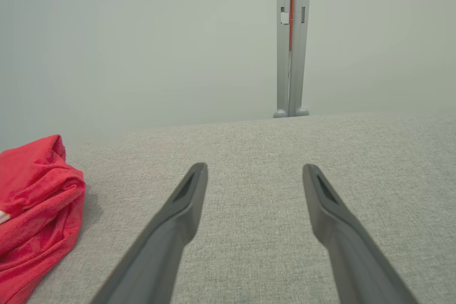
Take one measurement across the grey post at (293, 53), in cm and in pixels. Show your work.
True span ≈ 7.6 cm
Edges: (276, 53), (305, 54)
Span in pixels = √((305 − 276)² + (54 − 53)²) = 29 px
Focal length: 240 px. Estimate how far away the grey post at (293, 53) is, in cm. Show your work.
Depth = focal length × true span ÷ span in pixels = 240 × 7.6 ÷ 29 = 62.9 cm
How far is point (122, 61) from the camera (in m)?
0.589
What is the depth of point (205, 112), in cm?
68.7
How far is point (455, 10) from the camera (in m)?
0.589
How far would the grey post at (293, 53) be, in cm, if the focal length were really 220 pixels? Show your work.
Depth = focal length × true span ÷ span in pixels = 220 × 7.6 ÷ 29 = 57.7 cm
